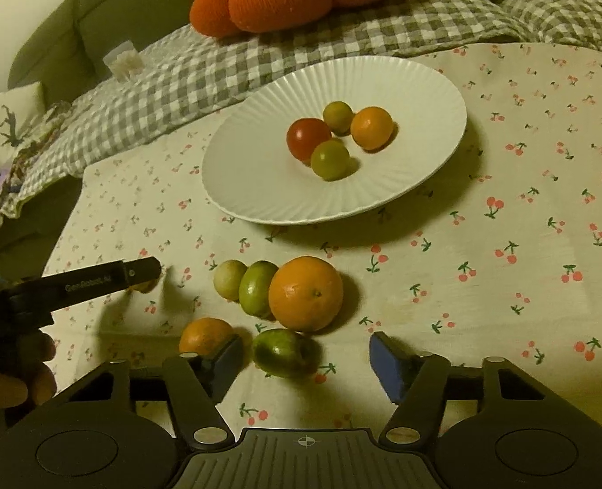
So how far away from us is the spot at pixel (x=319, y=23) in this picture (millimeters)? 352
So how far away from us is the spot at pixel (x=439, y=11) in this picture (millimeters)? 303
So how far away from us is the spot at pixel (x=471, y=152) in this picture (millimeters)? 218
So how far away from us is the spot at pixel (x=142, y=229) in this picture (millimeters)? 316
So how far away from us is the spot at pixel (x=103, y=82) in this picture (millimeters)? 805
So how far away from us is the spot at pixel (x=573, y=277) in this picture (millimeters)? 140
